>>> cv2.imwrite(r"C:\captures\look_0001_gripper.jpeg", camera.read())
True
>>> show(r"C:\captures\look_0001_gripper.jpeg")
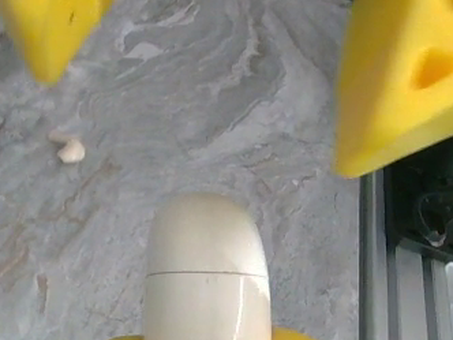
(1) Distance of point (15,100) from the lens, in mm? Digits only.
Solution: 378
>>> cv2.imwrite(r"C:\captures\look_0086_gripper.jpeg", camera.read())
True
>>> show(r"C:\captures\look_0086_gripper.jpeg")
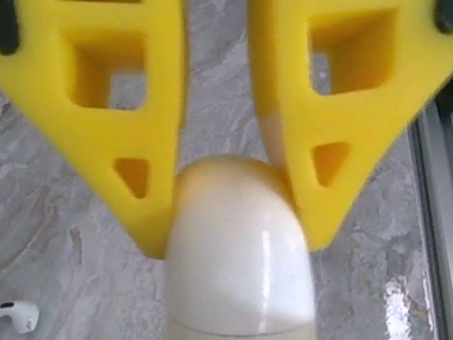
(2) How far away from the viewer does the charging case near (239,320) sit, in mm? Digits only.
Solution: 66
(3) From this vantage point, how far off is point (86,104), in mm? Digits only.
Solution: 73
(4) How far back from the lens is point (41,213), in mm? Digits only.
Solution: 312
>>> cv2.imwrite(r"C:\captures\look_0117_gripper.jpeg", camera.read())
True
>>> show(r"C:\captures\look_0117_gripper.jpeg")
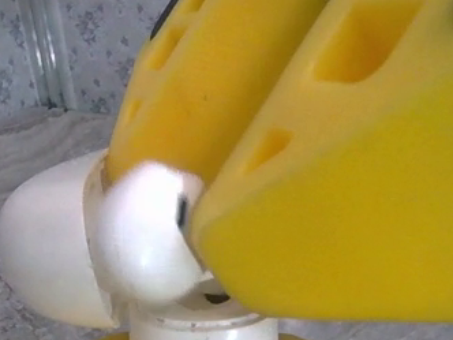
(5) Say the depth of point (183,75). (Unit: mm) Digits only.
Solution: 83
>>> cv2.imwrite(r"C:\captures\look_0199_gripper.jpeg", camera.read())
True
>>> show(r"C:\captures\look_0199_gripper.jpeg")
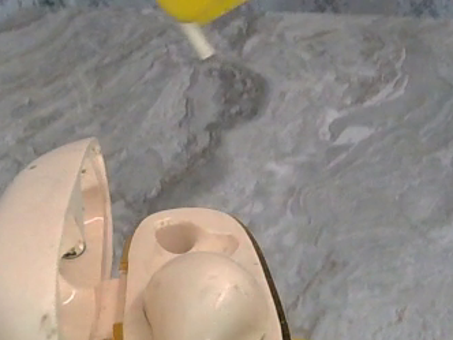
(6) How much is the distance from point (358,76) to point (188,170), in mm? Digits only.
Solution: 189
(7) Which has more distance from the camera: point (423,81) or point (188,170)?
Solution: point (423,81)
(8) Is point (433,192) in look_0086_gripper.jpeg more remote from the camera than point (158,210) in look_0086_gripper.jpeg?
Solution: Yes.
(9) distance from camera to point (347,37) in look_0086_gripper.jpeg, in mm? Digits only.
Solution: 78
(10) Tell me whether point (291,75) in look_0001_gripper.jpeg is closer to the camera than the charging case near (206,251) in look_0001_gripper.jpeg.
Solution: No.
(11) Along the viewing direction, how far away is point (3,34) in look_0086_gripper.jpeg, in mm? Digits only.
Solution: 64
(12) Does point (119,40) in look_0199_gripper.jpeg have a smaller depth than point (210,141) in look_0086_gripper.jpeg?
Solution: No.
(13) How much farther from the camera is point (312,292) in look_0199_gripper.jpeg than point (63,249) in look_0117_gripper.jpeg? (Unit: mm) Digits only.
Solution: 244
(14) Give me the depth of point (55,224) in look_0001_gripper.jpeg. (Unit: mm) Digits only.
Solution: 327
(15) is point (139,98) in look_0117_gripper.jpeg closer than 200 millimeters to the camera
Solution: Yes.
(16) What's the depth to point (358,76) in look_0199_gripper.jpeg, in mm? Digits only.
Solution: 492
